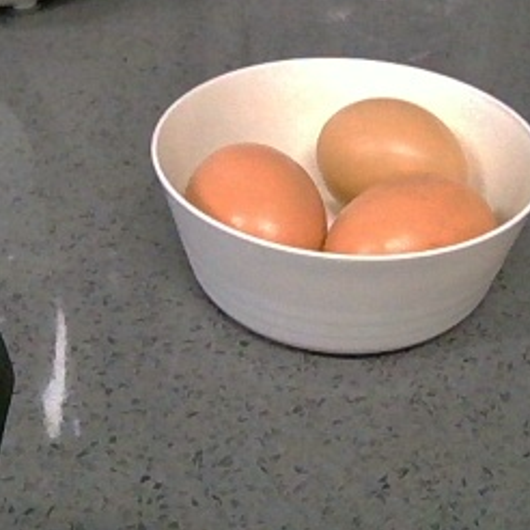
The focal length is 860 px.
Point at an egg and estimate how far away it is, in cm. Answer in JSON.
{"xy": [250, 186], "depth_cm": 25.0}
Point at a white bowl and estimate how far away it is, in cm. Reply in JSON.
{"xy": [307, 298], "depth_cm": 22.7}
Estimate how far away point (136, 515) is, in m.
0.202
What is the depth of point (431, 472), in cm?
21.3
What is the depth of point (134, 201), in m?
0.315
